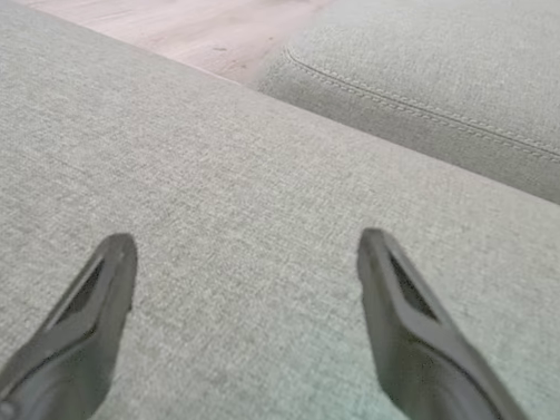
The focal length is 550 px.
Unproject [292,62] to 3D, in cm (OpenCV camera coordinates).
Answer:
(0.9, -11.9, 44.6)

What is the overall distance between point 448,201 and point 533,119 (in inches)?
9.23

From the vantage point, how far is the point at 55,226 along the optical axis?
0.140 meters

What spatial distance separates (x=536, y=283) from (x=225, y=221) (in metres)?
0.098

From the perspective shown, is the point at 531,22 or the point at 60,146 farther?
the point at 531,22

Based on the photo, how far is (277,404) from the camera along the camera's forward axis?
11.2cm

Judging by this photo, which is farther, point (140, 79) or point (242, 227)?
point (140, 79)

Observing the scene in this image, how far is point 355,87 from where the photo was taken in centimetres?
42.1

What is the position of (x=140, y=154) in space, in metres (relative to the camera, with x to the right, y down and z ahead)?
(-0.047, -0.019, 0.181)

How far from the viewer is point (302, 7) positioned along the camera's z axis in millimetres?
1787

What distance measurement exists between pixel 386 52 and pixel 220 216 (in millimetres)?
325

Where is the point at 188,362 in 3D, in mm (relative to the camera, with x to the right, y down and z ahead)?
(-19, 32, 115)

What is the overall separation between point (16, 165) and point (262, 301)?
0.086 m

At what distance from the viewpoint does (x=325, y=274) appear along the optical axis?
0.492ft

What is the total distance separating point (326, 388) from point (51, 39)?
225mm

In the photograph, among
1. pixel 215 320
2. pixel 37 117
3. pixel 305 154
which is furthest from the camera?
pixel 305 154

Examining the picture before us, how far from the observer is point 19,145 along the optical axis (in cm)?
16.8

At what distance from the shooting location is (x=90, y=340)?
0.264 feet

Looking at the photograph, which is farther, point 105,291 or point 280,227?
point 280,227

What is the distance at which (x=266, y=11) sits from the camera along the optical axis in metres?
1.662

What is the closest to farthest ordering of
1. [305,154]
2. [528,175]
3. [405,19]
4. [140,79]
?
[305,154] → [140,79] → [528,175] → [405,19]

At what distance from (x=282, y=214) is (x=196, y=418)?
7.7 centimetres

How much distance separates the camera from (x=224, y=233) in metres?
0.154
